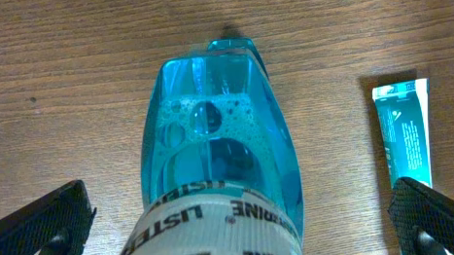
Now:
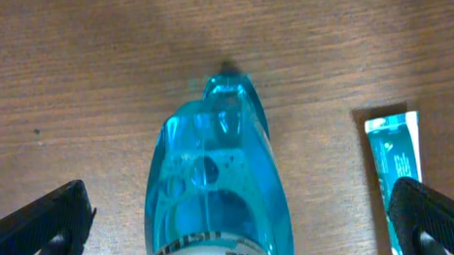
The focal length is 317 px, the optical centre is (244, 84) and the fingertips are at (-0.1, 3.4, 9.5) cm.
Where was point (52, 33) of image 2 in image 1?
out of view
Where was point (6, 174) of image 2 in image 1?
[3, 143]
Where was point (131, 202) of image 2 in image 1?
[132, 172]
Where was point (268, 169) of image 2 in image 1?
[276, 121]
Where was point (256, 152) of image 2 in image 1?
[262, 99]
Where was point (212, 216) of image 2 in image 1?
[214, 166]
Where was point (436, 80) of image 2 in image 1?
[449, 45]
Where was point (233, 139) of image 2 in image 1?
[238, 84]
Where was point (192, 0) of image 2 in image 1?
out of view
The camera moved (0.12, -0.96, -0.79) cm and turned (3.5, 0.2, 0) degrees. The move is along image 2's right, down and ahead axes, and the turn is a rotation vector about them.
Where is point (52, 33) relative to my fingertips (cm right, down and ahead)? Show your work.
Match in image 1: out of view, so can't triangulate
Depth ≈ 20.4 cm
Right of the camera = (x − centre x) × depth ÷ focal length = (52 − 244) × 20.4 ÷ 317 = -12.4 cm
Down from the camera = (y − centre y) × depth ÷ focal length = (33 − 84) × 20.4 ÷ 317 = -3.3 cm
From the fingertips = (right, down, depth) − fingertips = (-12.4, -3.3, 20.4) − (-0.1, 3.4, 9.5) = (-12.3, -6.7, 10.9) cm
Would the fingertips close on that exact spot? no
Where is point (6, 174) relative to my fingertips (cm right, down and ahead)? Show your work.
Match in image 1: (3, 143)
Lens distortion: small
Corrected for the turn = (3, 143) rotated by (-3.5, -0.2, 0) degrees = (-2, 163)
Disparity in y = 163 − 174 = -11 px
Pixels from centre = 163 − 84 = 79 px
Depth = (focal length × move down − pixels from centre × move ahead) ÷ disparity = (317 × (-0.96) − 79 × (-0.79)) ÷ (-11) = (-304.32 − (-62.41)) ÷ (-11) = -241.91 ÷ (-11) = 22.0 cm
Right of the camera ≈ -16.8 cm
Down from the camera ≈ 6.3 cm
From the fingertips = (right, down, depth) − fingertips = (-16.8, 6.3, 22.0) − (-0.1, 3.4, 9.5) = (-16.7, 2.9, 12.5) cm
Would the fingertips close on that exact spot? no
